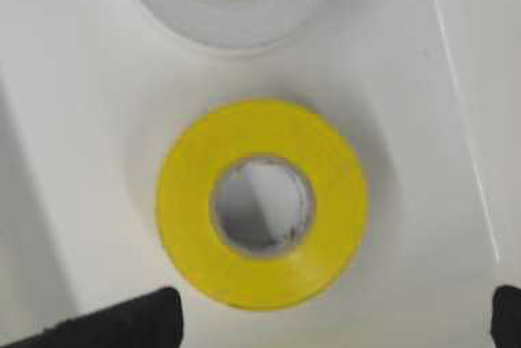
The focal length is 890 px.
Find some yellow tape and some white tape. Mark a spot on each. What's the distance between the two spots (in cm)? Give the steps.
Yellow tape: at (261, 126), depth ≈ 30.3 cm
White tape: at (244, 10), depth ≈ 29.6 cm
Gap in the image plane ≈ 3.8 cm
Depth gap = 30.3 − 29.6 = 0.7 cm
Total distance = √(gap in the image plane² + depth gap²) = √(3.8² + 0.7²) = 3.9 cm
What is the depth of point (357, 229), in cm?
31.5
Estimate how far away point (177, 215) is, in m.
0.30
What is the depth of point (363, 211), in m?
0.32
